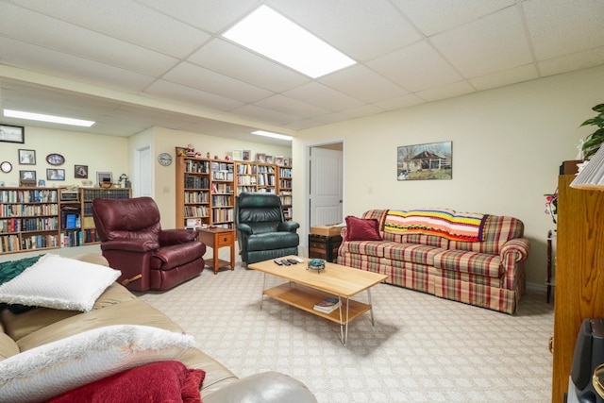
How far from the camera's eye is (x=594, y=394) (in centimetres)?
81

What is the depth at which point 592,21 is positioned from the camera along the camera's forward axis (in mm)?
2039

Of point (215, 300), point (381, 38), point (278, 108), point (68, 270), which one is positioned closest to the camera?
point (68, 270)

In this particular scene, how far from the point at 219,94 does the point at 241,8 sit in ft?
5.81

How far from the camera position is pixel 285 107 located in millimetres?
4098

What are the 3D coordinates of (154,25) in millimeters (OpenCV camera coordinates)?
(-1113, -1323, 2102)

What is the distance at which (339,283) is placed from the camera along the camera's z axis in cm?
215

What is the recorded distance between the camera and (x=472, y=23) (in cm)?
208

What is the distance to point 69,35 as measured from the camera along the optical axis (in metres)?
2.21

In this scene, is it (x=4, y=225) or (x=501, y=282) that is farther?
(x=4, y=225)

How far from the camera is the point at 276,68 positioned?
111 inches

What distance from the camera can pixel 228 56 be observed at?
101 inches

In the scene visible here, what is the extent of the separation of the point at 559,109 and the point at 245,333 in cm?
385

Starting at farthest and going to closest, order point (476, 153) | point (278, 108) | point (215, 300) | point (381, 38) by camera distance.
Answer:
point (278, 108)
point (476, 153)
point (215, 300)
point (381, 38)

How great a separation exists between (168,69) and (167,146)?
9.20 feet

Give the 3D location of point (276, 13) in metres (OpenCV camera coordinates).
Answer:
(-0.19, -1.34, 1.99)

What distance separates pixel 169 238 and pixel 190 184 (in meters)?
2.27

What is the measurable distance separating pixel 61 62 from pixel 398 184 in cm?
420

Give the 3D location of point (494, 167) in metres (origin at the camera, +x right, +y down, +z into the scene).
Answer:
(2.35, -0.41, 3.39)

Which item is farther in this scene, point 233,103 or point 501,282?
point 233,103

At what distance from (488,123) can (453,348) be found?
2.75m

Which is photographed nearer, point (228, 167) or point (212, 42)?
point (212, 42)

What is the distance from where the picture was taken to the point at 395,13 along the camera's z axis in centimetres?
197
